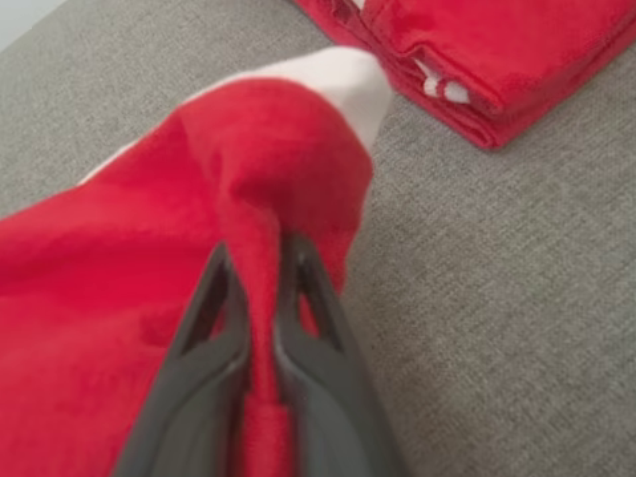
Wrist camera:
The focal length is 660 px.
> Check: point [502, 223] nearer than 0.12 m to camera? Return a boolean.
False
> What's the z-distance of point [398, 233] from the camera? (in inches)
Roughly 6.5 in from the viewpoint.
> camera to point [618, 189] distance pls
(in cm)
The camera is 14.7 cm from point [618, 189].
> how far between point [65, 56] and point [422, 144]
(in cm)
Around 20.9 cm, point to point.
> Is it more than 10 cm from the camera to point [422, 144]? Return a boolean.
True
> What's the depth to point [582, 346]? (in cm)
About 13.3 cm.
